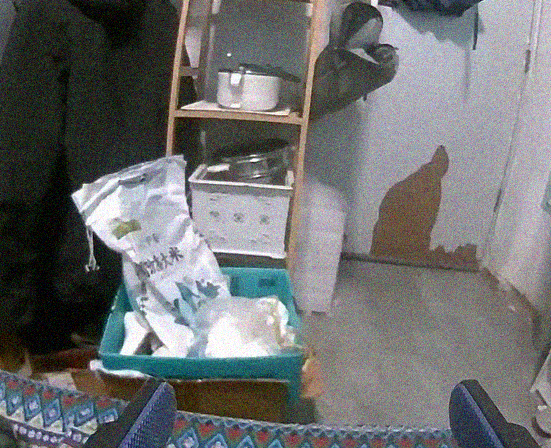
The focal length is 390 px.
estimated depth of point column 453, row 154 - 1.6 m
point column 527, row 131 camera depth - 1.5 m
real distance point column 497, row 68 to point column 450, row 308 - 1.1 m
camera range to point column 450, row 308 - 1.4 m
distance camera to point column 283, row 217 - 0.8 m
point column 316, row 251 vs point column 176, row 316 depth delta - 0.6 m
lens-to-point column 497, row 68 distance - 1.4 m
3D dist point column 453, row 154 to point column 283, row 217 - 1.1 m
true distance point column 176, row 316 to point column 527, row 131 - 1.6 m
